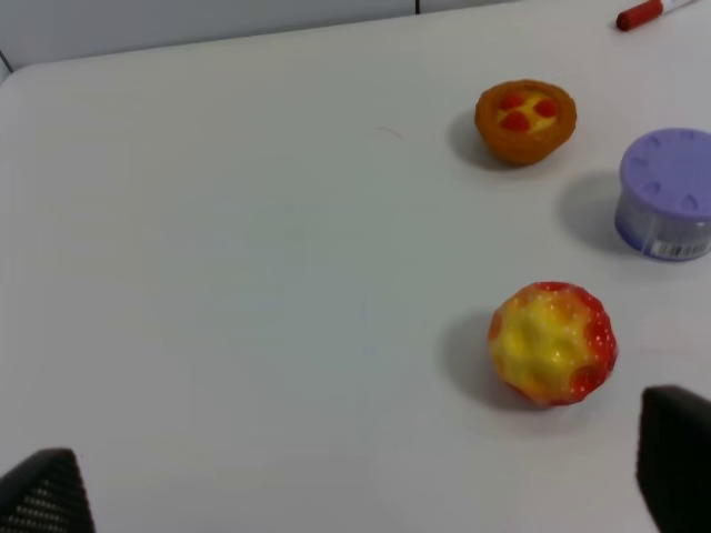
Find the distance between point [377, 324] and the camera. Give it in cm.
about 43.8 centimetres

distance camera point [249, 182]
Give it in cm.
about 53.6 centimetres

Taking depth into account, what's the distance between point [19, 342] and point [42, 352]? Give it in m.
about 0.020 metres

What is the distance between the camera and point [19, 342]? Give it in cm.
about 44.7 centimetres

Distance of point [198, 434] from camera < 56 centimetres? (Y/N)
Y

